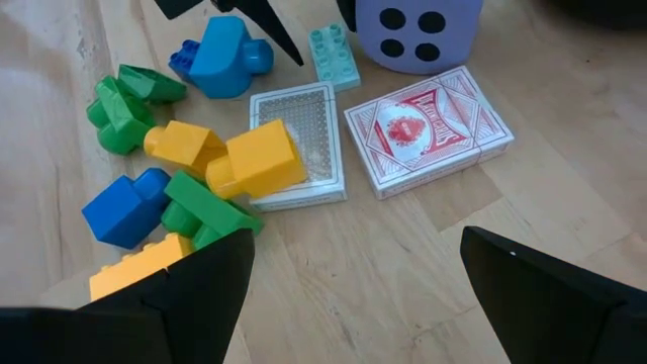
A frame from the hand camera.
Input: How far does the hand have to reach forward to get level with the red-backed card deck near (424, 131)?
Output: About 11.6cm, forward only.
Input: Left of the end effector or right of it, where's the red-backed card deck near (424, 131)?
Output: Looks like right.
